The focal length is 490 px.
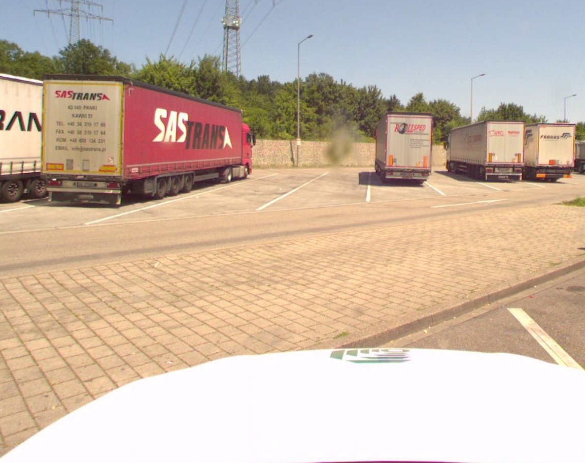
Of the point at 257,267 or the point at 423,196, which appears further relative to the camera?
the point at 423,196

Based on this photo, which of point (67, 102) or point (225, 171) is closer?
point (67, 102)

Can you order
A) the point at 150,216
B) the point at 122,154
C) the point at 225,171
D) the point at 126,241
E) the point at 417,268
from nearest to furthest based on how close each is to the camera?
the point at 417,268 → the point at 126,241 → the point at 150,216 → the point at 122,154 → the point at 225,171

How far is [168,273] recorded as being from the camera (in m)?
6.60

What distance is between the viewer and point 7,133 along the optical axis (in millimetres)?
16818

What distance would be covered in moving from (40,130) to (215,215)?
7.90 meters

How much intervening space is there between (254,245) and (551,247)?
15.9 ft

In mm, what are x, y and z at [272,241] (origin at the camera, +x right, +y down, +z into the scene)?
(-291, 141, 8555)

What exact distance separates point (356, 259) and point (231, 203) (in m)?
11.2

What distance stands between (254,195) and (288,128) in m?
31.9

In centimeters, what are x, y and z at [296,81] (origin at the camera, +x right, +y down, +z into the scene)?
(65, -1695, 5542)

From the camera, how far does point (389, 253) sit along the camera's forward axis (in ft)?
24.5

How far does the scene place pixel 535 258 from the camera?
6.91 m

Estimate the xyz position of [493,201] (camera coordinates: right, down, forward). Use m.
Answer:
(7.63, -1.08, 17.68)

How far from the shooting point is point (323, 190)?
2355 centimetres

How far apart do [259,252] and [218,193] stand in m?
14.2

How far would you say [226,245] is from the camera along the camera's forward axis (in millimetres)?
9027

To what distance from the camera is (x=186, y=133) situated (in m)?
20.6

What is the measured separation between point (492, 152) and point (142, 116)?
2208 cm

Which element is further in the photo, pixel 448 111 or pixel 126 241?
pixel 448 111

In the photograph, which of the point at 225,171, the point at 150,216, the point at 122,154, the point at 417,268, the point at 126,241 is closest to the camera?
the point at 417,268

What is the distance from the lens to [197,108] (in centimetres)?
2155

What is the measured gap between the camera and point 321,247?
8027mm
